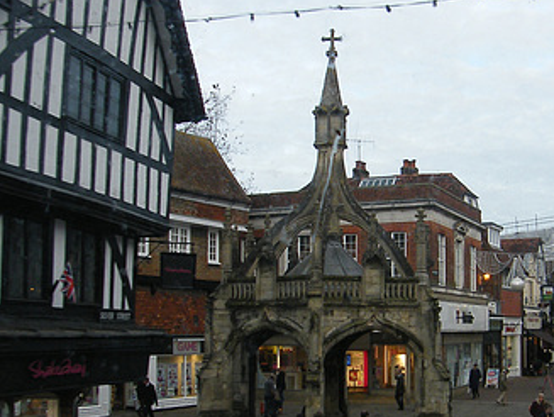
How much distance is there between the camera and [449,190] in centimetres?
4363

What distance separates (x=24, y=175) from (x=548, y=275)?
69097mm

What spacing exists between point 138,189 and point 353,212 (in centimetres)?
1141

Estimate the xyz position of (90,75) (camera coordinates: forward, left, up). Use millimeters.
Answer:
(13602, 2920, 2091)

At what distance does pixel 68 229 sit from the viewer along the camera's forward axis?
13.2 m

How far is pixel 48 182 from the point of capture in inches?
478

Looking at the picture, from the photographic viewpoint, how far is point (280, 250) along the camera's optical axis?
2514 cm

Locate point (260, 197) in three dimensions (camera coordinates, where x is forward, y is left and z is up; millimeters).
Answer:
(44139, 855, 562)

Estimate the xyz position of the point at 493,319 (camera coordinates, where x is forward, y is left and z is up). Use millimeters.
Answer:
(46702, -12783, -6535)

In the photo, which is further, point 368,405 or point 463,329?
point 463,329

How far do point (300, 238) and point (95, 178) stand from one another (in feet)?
90.3

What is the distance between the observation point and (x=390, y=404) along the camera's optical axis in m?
36.1

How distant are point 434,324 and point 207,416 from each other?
7257 mm

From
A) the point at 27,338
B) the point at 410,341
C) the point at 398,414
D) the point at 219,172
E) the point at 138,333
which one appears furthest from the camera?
the point at 219,172

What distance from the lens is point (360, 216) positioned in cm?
2506

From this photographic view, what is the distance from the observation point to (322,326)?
2354 centimetres

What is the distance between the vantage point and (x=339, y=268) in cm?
2703

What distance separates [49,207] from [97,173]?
4.56 feet

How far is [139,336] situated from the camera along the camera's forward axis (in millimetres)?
13625

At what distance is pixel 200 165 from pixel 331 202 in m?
12.7

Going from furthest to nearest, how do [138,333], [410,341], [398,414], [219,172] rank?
[219,172]
[398,414]
[410,341]
[138,333]

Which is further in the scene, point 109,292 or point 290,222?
point 290,222

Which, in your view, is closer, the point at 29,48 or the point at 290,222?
the point at 29,48
